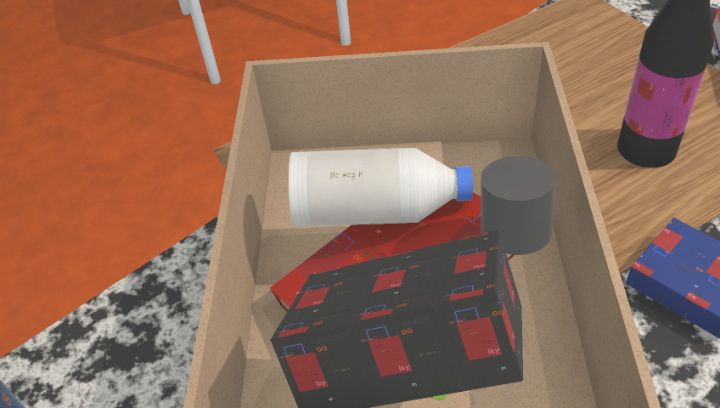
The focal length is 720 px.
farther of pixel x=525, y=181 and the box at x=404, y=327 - pixel x=525, y=181
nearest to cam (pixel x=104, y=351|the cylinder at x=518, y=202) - the cylinder at x=518, y=202
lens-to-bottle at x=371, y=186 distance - 596 mm
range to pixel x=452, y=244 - 512 mm
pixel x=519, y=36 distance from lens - 914 mm
